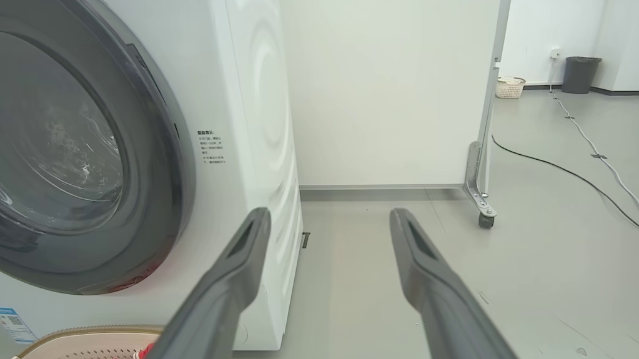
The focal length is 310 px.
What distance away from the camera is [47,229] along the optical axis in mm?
465

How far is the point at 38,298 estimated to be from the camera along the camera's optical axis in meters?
0.537

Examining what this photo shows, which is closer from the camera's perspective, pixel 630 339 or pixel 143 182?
pixel 143 182

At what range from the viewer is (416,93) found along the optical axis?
96.4 cm

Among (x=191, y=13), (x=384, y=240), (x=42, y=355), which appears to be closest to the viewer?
(x=191, y=13)

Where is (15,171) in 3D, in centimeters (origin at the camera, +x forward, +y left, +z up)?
(44.5, 45.4, 1.3)

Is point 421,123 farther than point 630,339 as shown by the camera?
Yes

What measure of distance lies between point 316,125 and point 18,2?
788mm

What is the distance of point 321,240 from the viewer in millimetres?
968

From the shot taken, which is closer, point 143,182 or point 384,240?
point 143,182

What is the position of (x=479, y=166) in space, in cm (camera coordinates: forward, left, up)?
(103.1, -53.0, 4.3)

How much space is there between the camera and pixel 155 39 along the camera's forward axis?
1.159ft

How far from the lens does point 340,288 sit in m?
0.759

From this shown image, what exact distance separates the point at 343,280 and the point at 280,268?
0.245 meters

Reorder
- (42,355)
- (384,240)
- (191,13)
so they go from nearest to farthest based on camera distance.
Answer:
(191,13) < (42,355) < (384,240)

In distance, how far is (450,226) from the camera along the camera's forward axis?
0.986 meters

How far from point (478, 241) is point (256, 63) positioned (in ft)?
2.578

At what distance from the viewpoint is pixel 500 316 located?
634 mm

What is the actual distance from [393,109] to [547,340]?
0.720 meters

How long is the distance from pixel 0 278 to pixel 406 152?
1066 mm

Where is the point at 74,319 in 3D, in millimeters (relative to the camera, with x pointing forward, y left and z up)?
(555, 479, -272)

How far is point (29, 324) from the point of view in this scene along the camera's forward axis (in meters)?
0.576

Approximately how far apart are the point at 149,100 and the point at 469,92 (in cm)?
88.6
